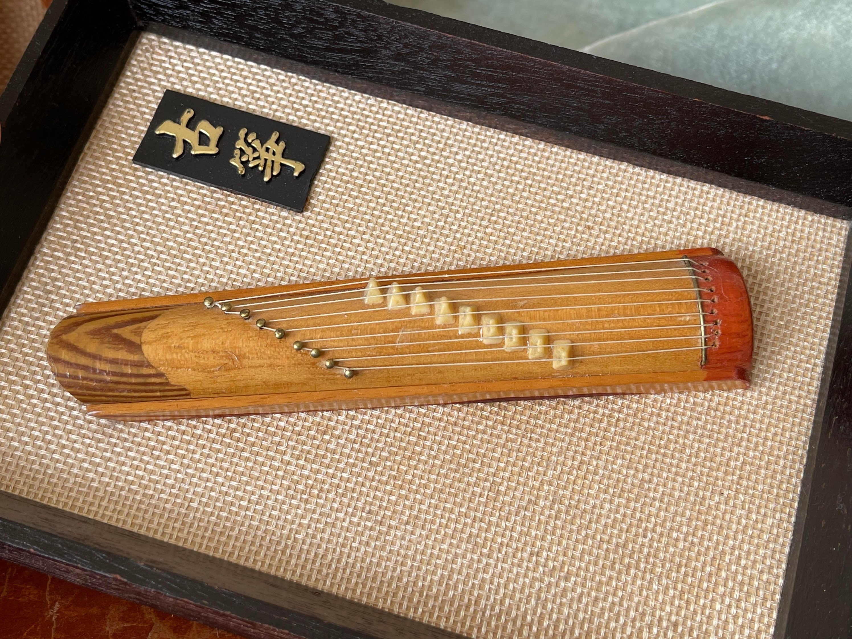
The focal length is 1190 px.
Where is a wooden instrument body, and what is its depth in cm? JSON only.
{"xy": [405, 346], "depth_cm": 25.9}
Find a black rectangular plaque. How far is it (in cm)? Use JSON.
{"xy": [232, 150], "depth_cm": 28.7}
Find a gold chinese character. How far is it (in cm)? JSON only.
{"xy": [262, 155], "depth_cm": 28.6}
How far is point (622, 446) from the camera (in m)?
0.27
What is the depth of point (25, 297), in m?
0.28
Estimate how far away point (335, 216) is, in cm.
28.6
